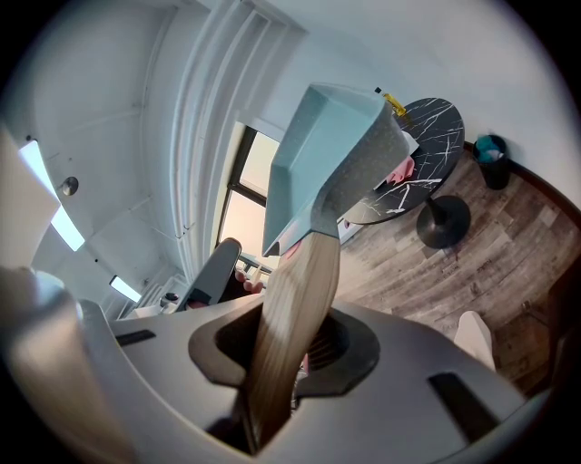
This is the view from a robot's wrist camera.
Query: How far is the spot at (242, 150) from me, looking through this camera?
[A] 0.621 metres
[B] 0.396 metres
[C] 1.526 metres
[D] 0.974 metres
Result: [C]
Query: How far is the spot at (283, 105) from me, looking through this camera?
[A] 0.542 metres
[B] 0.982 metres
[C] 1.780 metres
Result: [B]
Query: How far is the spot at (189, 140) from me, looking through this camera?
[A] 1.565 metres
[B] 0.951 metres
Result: [B]
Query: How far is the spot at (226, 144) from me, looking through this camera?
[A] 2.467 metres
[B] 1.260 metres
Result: [B]
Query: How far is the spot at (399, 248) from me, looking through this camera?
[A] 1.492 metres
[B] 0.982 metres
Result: [B]
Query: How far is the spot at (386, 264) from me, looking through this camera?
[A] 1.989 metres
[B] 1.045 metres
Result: [B]
